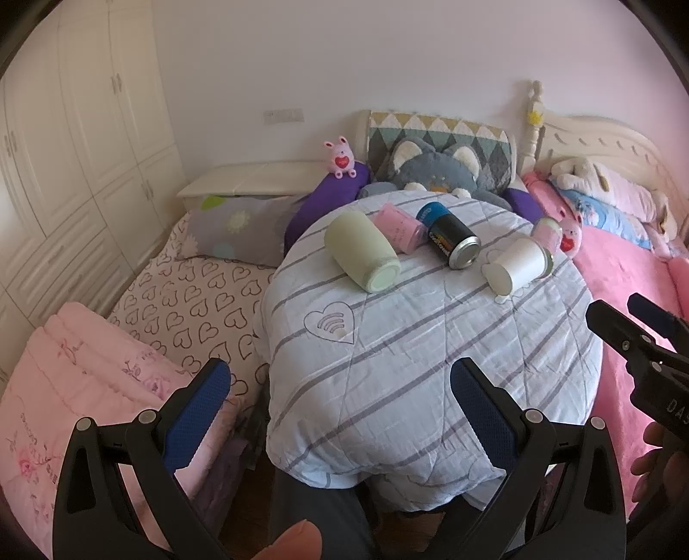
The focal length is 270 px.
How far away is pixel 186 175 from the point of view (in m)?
1.696

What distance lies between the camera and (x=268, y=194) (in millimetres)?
1211

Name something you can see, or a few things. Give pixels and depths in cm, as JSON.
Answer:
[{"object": "white paper cup", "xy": [514, 264], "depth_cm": 31.0}, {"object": "striped quilt", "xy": [431, 344], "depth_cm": 29.6}, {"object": "pale green cup", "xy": [361, 252], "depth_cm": 33.7}, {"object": "black-and-blue can", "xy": [450, 235], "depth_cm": 36.3}, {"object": "pink cup", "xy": [398, 230], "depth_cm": 38.8}, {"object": "heart-print mattress", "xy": [194, 297], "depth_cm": 97.3}]

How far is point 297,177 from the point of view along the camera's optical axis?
1279 mm

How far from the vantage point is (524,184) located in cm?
98.0

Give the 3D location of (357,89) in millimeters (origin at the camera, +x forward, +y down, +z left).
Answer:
(1049, -958, -92)

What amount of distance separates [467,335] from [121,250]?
1.863 metres

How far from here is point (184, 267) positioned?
43.76 inches

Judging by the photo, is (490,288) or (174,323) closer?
(490,288)

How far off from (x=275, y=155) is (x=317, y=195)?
812 mm

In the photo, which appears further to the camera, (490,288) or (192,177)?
(192,177)

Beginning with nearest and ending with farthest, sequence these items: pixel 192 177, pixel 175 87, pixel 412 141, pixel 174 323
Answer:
pixel 174 323
pixel 412 141
pixel 175 87
pixel 192 177

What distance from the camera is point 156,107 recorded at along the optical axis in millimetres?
1202

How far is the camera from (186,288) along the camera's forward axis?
1.013 metres

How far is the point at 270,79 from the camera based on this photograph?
109.8 cm

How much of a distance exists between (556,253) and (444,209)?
0.213 meters

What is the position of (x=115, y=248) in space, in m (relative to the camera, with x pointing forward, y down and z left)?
(1.228, -0.227, 1.408)

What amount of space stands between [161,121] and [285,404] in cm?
202.1
